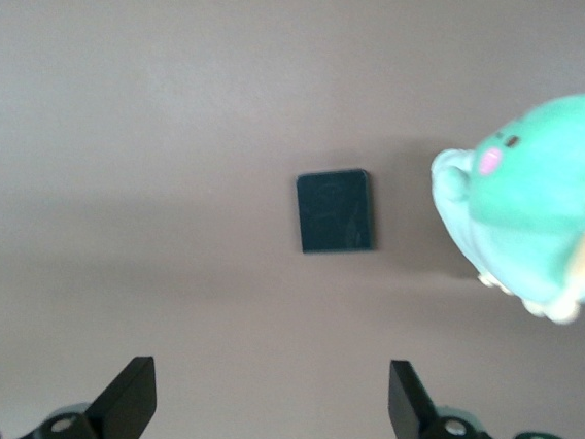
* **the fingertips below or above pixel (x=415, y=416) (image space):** above
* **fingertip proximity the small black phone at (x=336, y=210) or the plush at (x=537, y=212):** plush
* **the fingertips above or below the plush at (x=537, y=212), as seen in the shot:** below
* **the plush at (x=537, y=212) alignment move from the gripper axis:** 14.0 cm to the right, then 5.9 cm up
